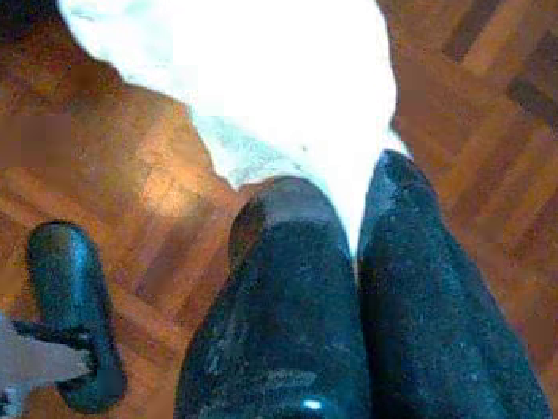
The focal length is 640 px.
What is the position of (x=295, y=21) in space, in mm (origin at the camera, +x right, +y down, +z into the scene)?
(2, -25, 88)

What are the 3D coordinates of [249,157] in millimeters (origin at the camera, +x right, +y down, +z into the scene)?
(-4, -7, 89)

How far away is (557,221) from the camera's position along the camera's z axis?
24.70 inches

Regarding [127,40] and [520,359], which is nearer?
[520,359]

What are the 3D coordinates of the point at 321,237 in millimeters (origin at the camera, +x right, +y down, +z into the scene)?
(4, 3, 66)

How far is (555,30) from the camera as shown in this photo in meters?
0.608

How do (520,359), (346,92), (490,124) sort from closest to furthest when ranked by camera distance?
(520,359)
(346,92)
(490,124)

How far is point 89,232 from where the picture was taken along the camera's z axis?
655 millimetres

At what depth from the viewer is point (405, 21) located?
61.5cm

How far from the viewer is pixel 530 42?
61.0cm

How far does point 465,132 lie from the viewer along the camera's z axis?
62.3cm

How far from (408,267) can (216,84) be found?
0.130 ft

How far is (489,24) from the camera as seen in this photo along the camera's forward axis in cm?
61.1

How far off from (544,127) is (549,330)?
0.207 m

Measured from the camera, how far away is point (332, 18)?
3.57 inches

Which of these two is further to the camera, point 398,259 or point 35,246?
point 35,246

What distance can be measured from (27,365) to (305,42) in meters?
0.451

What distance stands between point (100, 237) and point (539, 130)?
44.9 centimetres

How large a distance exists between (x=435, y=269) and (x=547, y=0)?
628 millimetres

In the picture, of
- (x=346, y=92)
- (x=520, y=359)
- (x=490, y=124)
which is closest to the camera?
(x=520, y=359)

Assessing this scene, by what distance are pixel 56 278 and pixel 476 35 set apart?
46.6 cm

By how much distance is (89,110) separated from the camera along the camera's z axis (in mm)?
640

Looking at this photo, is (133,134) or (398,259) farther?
(133,134)
